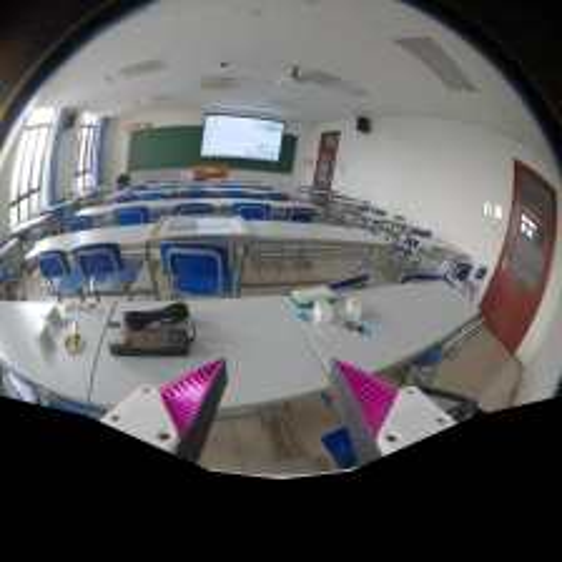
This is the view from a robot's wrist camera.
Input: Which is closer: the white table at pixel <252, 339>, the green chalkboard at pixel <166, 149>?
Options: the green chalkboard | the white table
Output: the white table
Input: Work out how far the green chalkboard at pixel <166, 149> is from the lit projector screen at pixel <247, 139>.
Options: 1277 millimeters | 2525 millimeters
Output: 2525 millimeters
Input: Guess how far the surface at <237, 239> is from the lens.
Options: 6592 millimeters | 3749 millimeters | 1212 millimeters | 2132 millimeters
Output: 1212 millimeters
